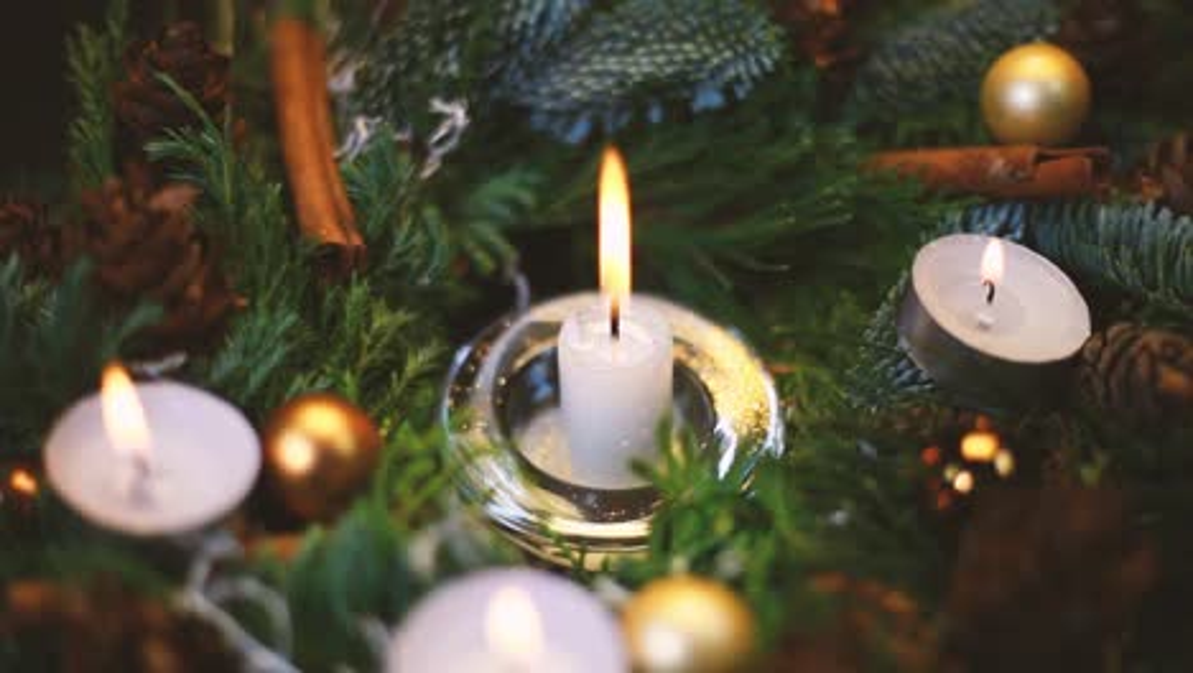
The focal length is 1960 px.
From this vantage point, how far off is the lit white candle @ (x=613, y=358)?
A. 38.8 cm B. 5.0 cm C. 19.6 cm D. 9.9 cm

A

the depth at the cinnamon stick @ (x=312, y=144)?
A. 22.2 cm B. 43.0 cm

B

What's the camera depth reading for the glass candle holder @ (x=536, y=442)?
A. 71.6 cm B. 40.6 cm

B

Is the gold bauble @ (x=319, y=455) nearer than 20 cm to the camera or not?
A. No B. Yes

A

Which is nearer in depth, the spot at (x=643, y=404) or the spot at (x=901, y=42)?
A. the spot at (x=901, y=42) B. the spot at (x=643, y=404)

B

